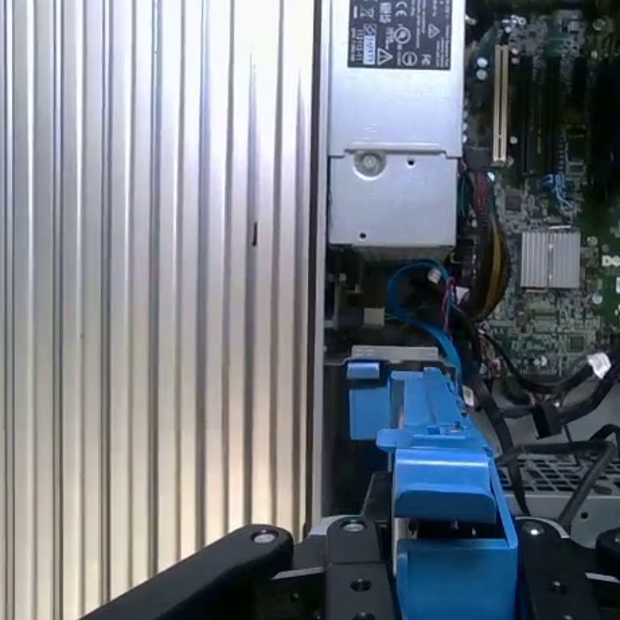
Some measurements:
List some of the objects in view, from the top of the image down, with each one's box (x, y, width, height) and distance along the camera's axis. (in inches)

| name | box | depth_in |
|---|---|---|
| blue cable | [542, 173, 32, 39] | 15.3 |
| blue cable | [387, 261, 76, 126] | 12.5 |
| black cable | [481, 332, 112, 63] | 15.8 |
| black cable | [502, 406, 32, 14] | 16.0 |
| black cable | [496, 440, 117, 27] | 12.6 |
| black cable | [557, 441, 59, 86] | 9.1 |

